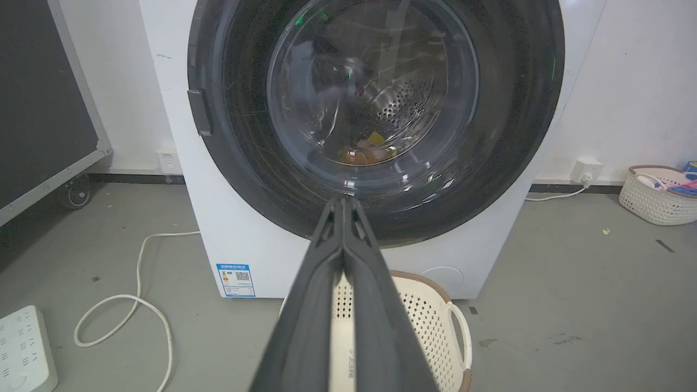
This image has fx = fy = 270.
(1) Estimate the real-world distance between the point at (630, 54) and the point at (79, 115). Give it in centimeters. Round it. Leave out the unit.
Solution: 194
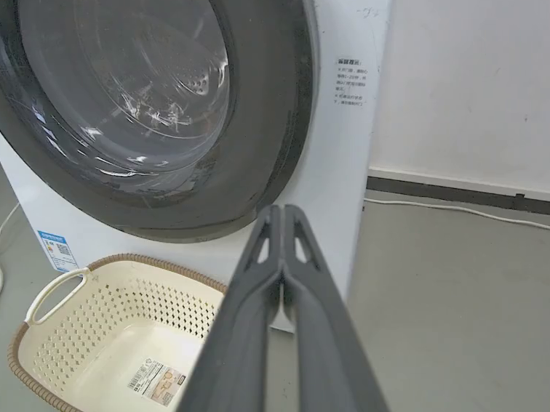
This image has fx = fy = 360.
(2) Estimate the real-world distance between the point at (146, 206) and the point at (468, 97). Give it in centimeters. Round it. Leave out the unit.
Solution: 76
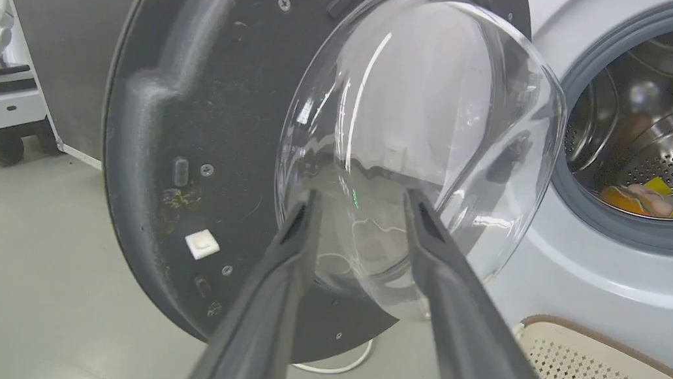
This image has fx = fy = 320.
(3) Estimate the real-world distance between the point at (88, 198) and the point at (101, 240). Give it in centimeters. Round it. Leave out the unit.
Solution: 36
